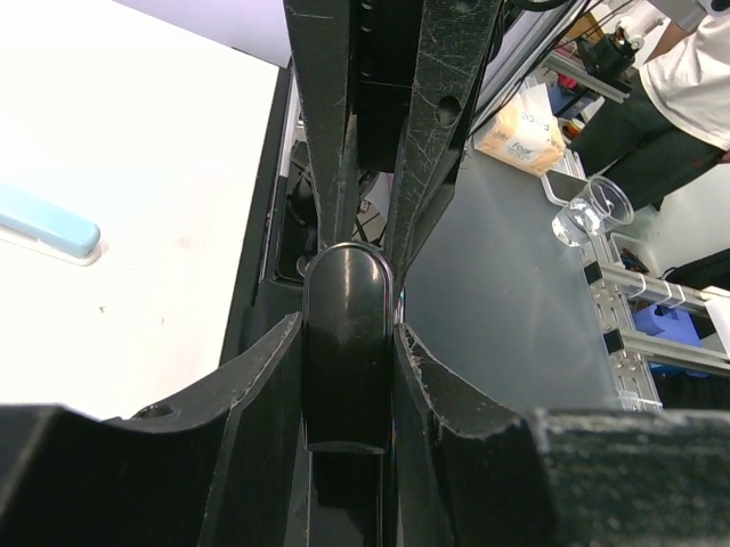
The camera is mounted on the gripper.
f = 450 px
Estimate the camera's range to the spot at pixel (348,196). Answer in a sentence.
It's about 168 millimeters away.
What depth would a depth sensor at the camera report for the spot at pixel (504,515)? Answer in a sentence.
I'd estimate 29 millimeters.
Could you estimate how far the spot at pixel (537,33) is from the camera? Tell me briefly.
598 millimeters or so.
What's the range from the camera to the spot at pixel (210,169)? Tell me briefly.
Approximately 508 millimeters.
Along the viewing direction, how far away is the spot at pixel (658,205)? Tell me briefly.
2279 millimeters.
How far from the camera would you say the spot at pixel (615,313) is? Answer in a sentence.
It's about 706 millimeters away.
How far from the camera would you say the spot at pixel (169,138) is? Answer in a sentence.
It's roughly 505 millimeters from the lens.
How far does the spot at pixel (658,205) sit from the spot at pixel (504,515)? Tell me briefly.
Roughly 2739 millimeters.
